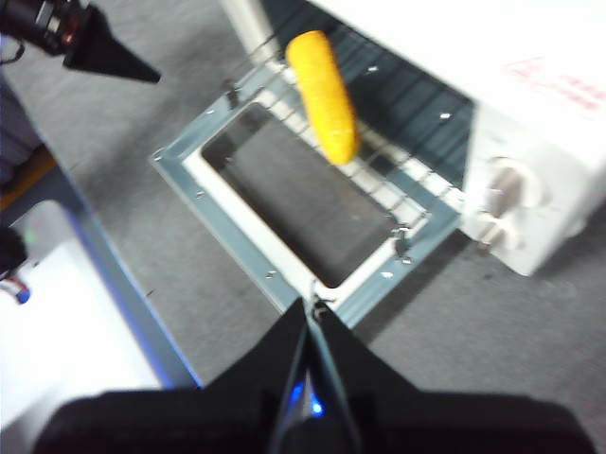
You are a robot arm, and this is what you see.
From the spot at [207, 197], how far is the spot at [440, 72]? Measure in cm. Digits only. 29.7
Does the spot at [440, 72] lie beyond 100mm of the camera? Yes.
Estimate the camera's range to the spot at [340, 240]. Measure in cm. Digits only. 42.3
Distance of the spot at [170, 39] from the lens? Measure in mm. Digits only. 604
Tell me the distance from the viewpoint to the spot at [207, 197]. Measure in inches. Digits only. 18.0
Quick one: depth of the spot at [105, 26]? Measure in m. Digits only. 0.401
